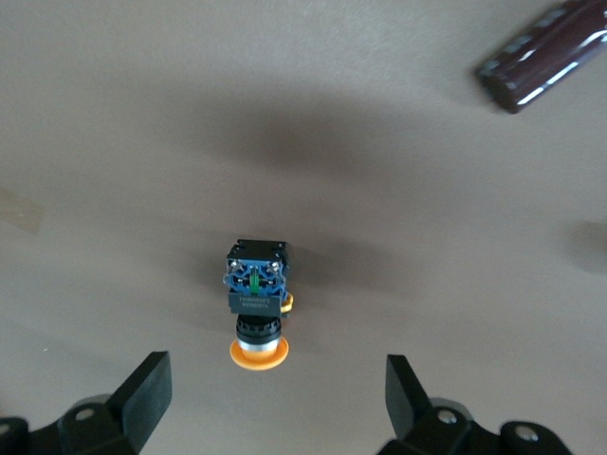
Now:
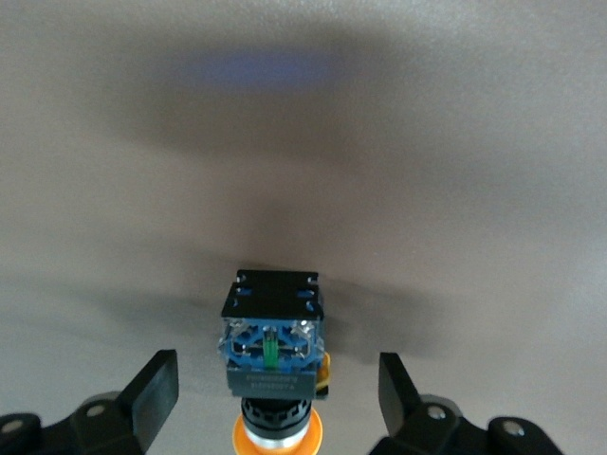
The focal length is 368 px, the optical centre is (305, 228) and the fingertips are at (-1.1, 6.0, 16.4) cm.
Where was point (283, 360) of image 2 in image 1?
[261, 288]
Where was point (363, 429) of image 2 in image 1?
[318, 361]
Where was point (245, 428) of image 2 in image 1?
[237, 339]
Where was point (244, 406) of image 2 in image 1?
[237, 323]
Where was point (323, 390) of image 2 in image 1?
[287, 314]
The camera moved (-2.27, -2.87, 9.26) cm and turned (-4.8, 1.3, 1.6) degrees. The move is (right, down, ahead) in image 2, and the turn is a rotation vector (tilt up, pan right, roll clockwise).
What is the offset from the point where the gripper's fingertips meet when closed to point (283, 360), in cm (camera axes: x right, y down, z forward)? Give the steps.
Match in image 1: (261, 288)
Lens distortion: small
Without the rotation = (261, 288) rotated by (4.8, -1.3, -1.6) degrees = (254, 258)
Shift in y = 258 - 360 = -102 px
Pixels from centre = 258 - 228 = 30 px
Depth = (focal length * move down - pixels from centre * move ahead) / shift = (368 * (-2.87) - 30 * 9.26) / (-102) = (-1056.16 - 277.8) / (-102) = -1333.96 / (-102) = 13.1 cm
Right of the camera = (x - centre x) * depth / focal length = (283 - 305) * 13.1 / 368 = -0.8 cm
Down from the camera = (y - centre y) * depth / focal length = (360 - 228) * 13.1 / 368 = 4.7 cm
From the fingertips = (right, down, depth) - fingertips = (-0.8, 4.7, 13.1) - (-1.1, 6.0, 16.4) = (0.3, -1.3, -3.3) cm
Between the fingers? maybe
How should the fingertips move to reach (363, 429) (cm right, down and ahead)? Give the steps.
Match in image 1: (318, 361)
Lens distortion: small
Without the rotation = (318, 361) rotated by (4.8, -1.3, -1.6) degrees = (313, 327)
Shift in y = 327 - 429 = -102 px
Pixels from centre = 327 - 228 = 99 px
Depth = (focal length * move down - pixels from centre * move ahead) / shift = (368 * (-2.87) - 99 * 9.26) / (-102) = (-1056.16 - 916.74) / (-102) = -1972.9 / (-102) = 19.3 cm
Right of the camera = (x - centre x) * depth / focal length = (363 - 305) * 19.3 / 368 = 3.0 cm
Down from the camera = (y - centre y) * depth / focal length = (429 - 228) * 19.3 / 368 = 10.5 cm
From the fingertips = (right, down, depth) - fingertips = (3.0, 10.5, 19.3) - (-1.1, 6.0, 16.4) = (4.1, 4.5, 2.9) cm
Between the fingers? no
